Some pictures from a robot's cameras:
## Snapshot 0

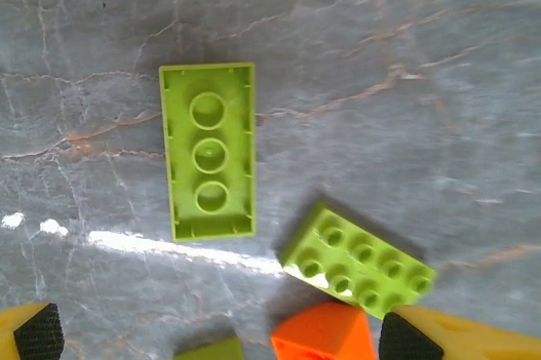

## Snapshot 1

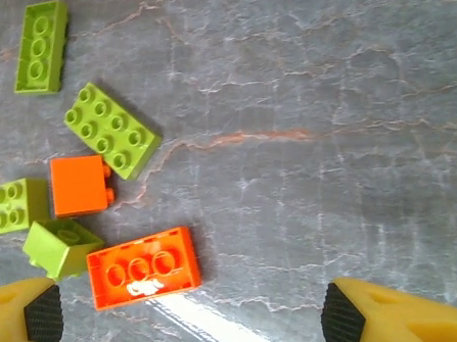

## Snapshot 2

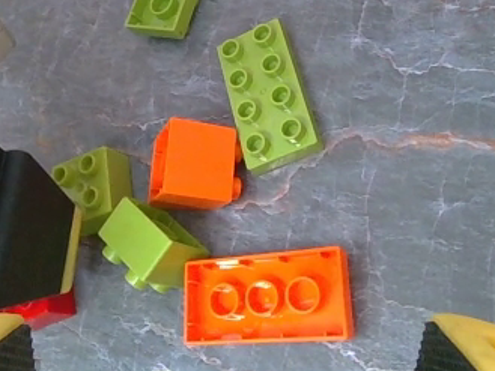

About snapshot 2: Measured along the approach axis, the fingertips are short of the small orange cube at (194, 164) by 137 mm.
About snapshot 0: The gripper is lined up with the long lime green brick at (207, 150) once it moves 5 mm to the left and 16 mm up.
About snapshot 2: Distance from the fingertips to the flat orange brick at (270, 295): 129 mm.
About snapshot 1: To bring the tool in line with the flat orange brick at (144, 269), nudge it left.
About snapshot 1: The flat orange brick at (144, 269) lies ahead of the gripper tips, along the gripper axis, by 99 mm.
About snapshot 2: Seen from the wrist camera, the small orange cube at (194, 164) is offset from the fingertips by 12 mm to the left.
